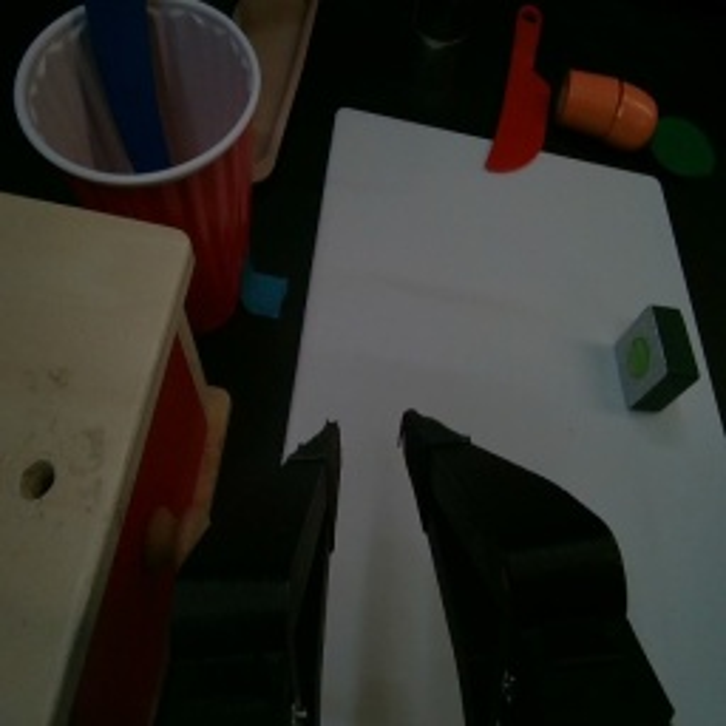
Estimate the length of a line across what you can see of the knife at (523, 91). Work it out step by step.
Real span ≈ 3.8 cm
Opposite edges: (505, 87), (549, 97)
Apparent span = √((549 − 505)² + (97 − 87)²) = 45 px
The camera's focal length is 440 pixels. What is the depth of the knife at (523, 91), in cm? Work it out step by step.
Depth = focal length × real span ÷ apparent span = 440 × 3.8 ÷ 45 = 37.2 cm
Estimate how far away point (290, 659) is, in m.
0.070
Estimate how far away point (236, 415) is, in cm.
23.7
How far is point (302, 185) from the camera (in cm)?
30.2
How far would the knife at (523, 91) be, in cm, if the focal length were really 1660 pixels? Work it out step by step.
Depth = focal length × real span ÷ apparent span = 1660 × 3.8 ÷ 45 = 140.2 cm
